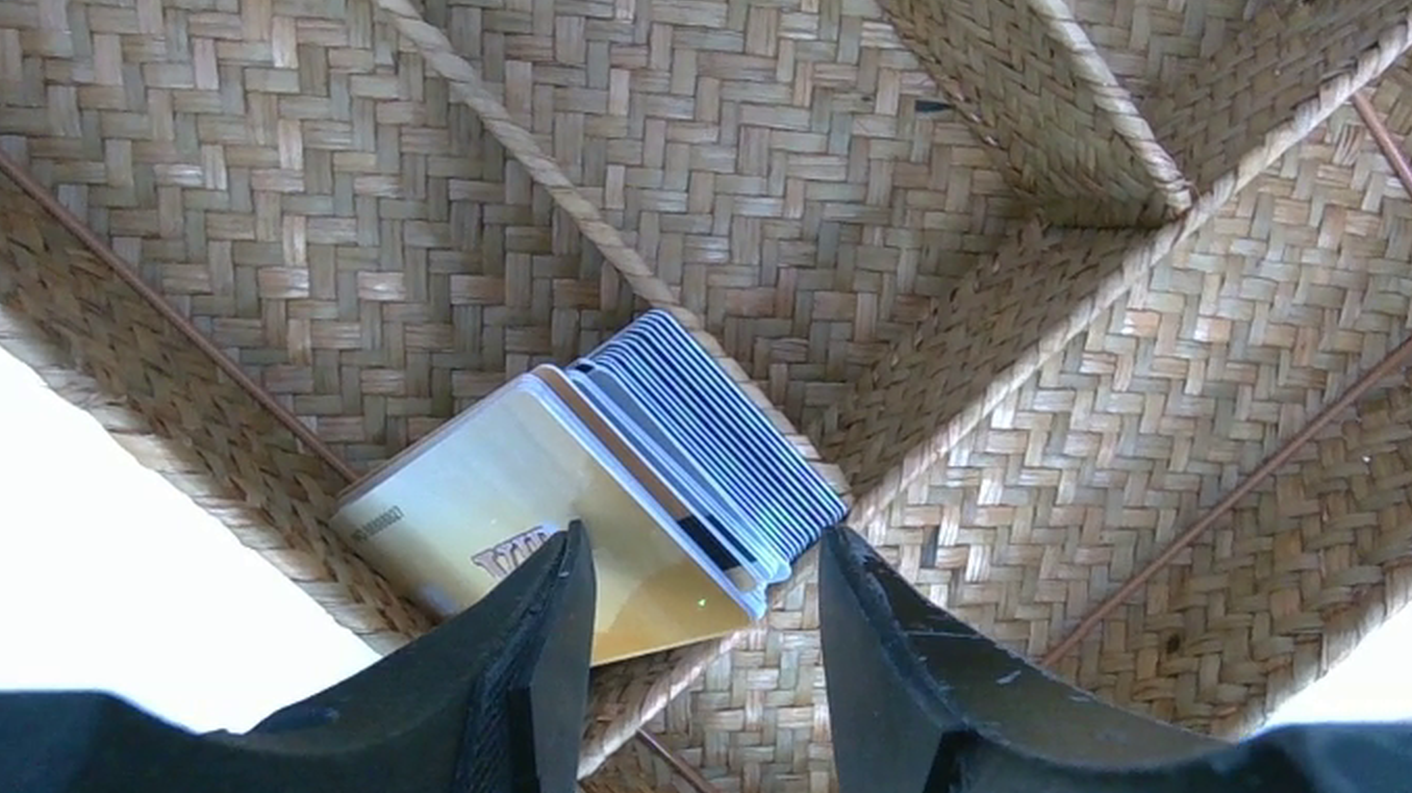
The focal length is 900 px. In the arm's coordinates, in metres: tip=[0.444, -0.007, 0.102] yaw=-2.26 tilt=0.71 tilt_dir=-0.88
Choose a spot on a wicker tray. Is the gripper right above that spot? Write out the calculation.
Wicker tray: pixel (973, 163)
Spot straight below the gripper: (697, 538)
Error right in the picture ≈ 0.079 m
Error up in the picture ≈ 0.071 m
Picture right, in the arm's axes = (cos(yaw), sin(yaw)) = (cos(-2.26), sin(-2.26)) = (-0.636, -0.772)
Picture up, in the arm's axes = (-sin(yaw), cos(yaw)) = (0.772, -0.636)
Move = error right × picture right + error up × picture up = 0.079 × (-0.636, -0.772) + 0.071 × (0.772, -0.636) = (0.005, -0.106) m
New position = tip + move = (0.444, -0.007) + (0.005, -0.106) = (0.449, -0.113) m
Distance to move = √(0.005² + (-0.106)²) = 0.106 m
Lined up (within 0.02 m)? 0.106 ≥ 0.02, so no
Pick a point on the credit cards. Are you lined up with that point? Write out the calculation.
Credit cards: pixel (619, 496)
Spot straight below the gripper: (697, 538)
Error right in the picture ≈ -0.014 m
Error up in the picture ≈ 0.007 m
Picture right, in the arm's axes = (cos(yaw), sin(yaw)) = (cos(-2.26), sin(-2.26)) = (-0.636, -0.772)
Picture up, in the arm's axes = (-sin(yaw), cos(yaw)) = (0.772, -0.636)
Move = error right × picture right + error up × picture up = -0.014 × (-0.636, -0.772) + 0.007 × (0.772, -0.636) = (0.014, 0.006) m
New position = tip + move = (0.444, -0.007) + (0.014, 0.006) = (0.458, -0.001) m
Distance to move = √(0.014² + 0.006²) = 0.015 m
Lined up (within 0.02 m)? 0.015 < 0.02, so yes
